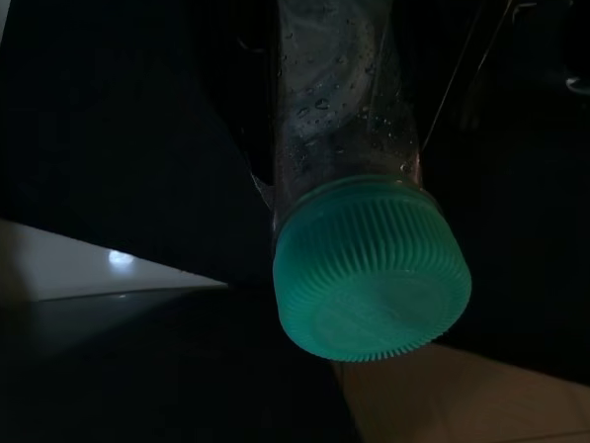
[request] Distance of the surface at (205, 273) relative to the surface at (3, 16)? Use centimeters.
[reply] Around 46.9 cm.
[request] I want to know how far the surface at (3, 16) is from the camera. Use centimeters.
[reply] Depth: 54.6 cm.
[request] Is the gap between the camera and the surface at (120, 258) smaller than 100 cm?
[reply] yes
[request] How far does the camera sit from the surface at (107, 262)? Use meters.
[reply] 0.667 m, roughly.
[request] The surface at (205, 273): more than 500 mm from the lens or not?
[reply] yes
